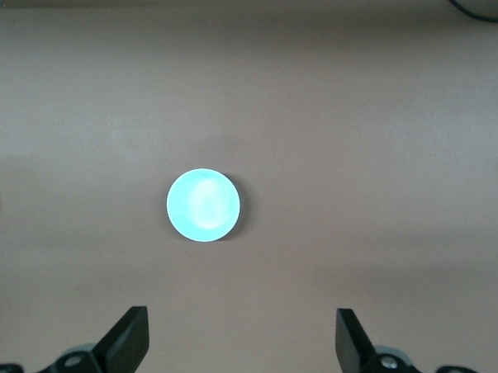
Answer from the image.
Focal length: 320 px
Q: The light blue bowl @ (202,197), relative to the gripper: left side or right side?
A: left
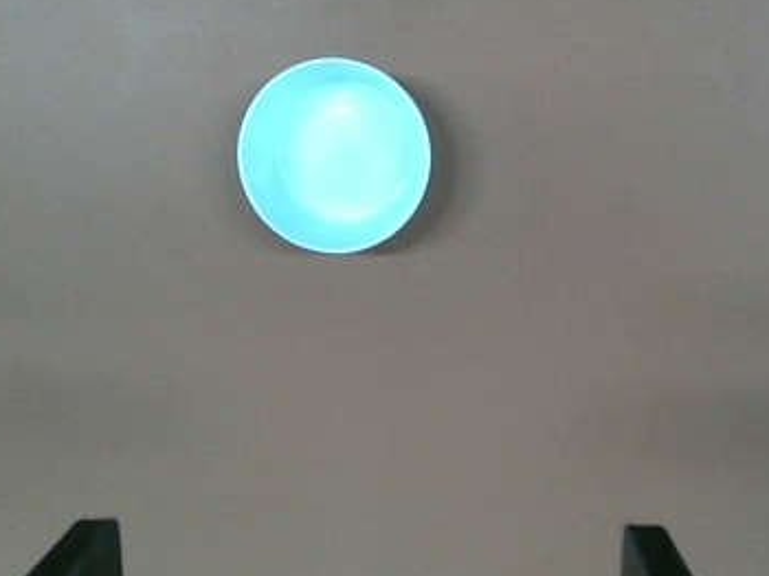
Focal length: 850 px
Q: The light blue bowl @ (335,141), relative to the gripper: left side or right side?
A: left
